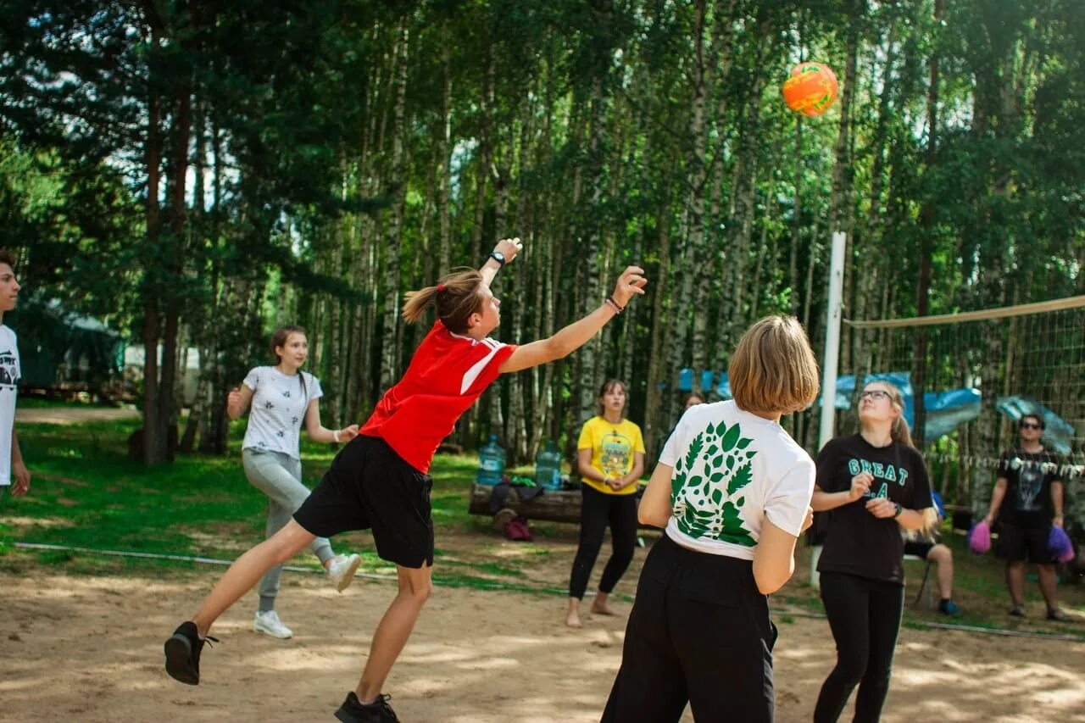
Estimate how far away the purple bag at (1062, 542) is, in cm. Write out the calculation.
Edge pixels: (1053, 525), (1067, 562)
Physical size ≈ 34.7 cm
Apparent size = √((1067 - 1053)² + (562 - 525)²) = 40 px
Focal length ≈ 1080 px
Distance = focal length · physical size / apparent size = 1080 · 34.7 / 40 = 936.9 cm
